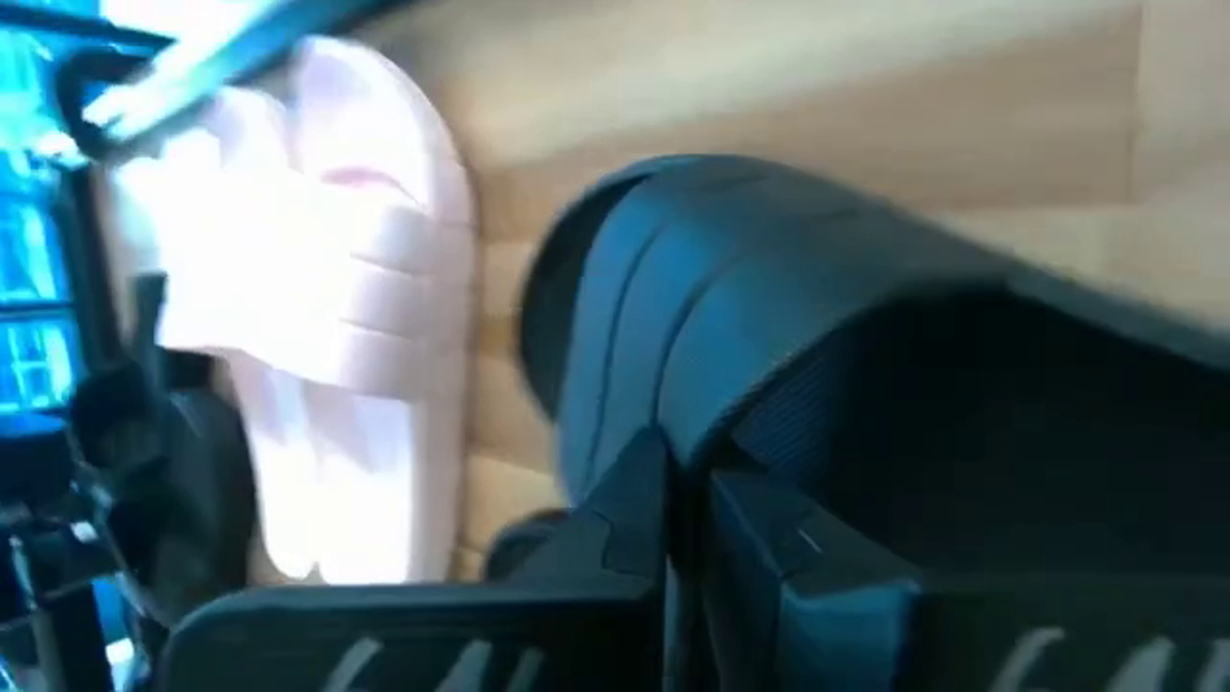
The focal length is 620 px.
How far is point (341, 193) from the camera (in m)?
0.23
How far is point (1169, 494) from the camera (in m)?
0.12
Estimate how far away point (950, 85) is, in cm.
14.3
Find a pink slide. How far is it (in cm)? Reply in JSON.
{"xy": [318, 258], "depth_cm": 22.6}
